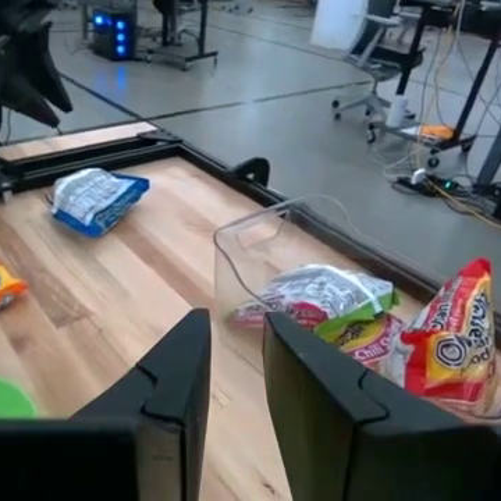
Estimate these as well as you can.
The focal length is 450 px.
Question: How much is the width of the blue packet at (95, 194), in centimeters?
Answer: 9.5 cm

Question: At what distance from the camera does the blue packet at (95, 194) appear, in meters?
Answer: 0.577 m

